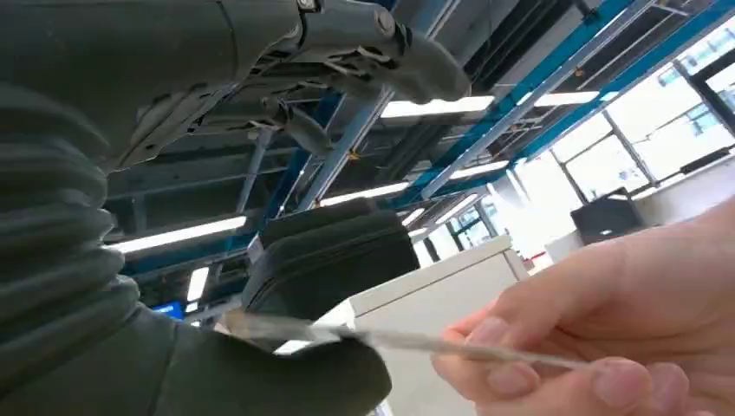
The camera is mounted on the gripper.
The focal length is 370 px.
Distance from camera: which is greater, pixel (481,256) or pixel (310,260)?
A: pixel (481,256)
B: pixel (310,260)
B
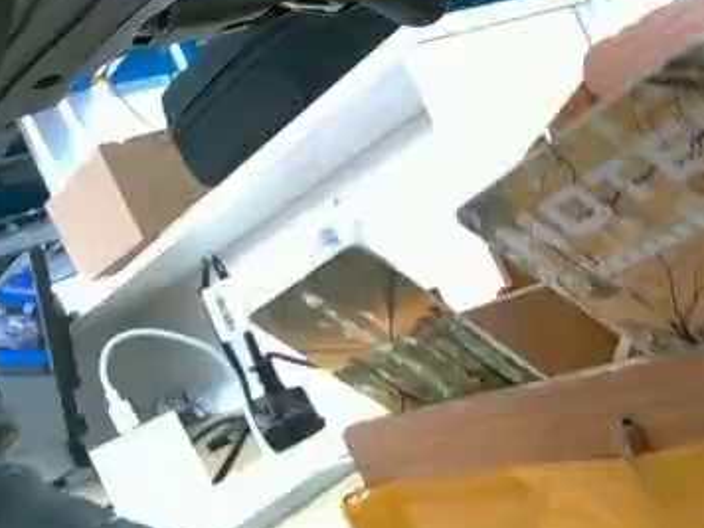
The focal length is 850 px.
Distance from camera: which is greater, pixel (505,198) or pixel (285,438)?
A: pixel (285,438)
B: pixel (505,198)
A
